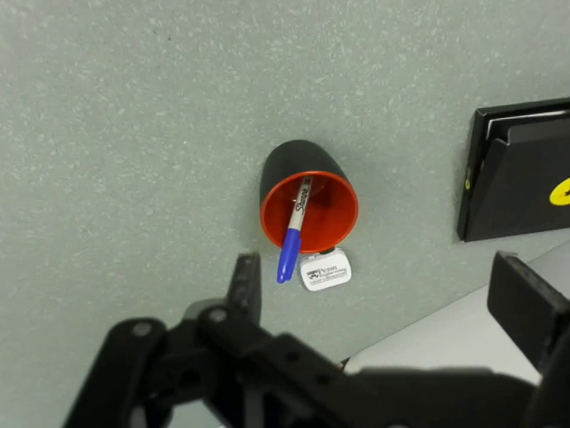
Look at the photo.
Is there a small white case in view? (Y/N)
Answer:
Y.
How much distance separates the camera from the spot at pixel (523, 190)?
Answer:
That's 463 mm.
I'd like to know the distance between the spot at pixel (433, 176) and the spot at pixel (319, 281).
Answer:
183 mm
